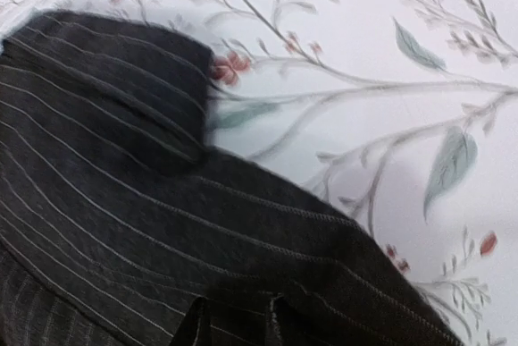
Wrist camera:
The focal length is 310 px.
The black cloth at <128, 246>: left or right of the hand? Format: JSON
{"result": "left"}
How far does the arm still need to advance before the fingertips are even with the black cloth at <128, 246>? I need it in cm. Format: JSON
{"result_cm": 1.8}
